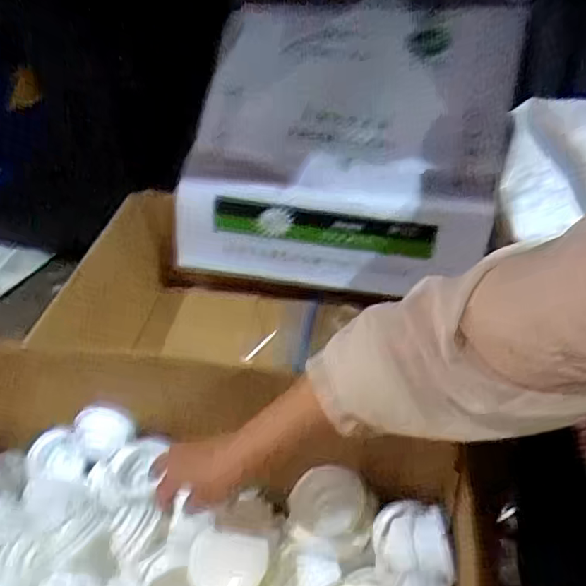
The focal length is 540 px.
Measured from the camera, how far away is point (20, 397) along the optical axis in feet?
2.40

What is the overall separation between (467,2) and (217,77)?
0.63 m

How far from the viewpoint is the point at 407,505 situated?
628 millimetres

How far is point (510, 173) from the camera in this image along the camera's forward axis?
2.636 feet

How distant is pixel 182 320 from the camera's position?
1.17 metres

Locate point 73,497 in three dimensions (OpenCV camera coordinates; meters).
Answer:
(-0.280, 0.260, 0.693)

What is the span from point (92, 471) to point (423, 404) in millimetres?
500

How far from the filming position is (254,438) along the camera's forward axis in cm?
55.9

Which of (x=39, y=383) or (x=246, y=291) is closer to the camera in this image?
(x=39, y=383)

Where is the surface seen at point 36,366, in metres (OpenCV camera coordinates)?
(-0.333, 0.095, 0.707)

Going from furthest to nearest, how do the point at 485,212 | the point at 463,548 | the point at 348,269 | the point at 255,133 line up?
the point at 255,133 → the point at 348,269 → the point at 485,212 → the point at 463,548

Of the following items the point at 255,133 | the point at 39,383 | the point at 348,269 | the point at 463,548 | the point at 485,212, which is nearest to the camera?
the point at 463,548

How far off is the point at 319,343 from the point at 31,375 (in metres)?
0.58

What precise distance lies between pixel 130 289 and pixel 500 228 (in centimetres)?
71.6

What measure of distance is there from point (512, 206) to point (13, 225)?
1172 millimetres

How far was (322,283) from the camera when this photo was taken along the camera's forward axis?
108.1 centimetres

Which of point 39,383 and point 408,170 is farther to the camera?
point 408,170

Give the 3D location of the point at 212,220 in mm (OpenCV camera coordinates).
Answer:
(-157, -142, 1068)

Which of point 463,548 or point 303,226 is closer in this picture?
point 463,548

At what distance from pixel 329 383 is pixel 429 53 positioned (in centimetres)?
115.9

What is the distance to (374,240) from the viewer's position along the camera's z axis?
1.02 meters

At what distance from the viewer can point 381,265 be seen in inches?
40.78

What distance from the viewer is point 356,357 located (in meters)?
0.43
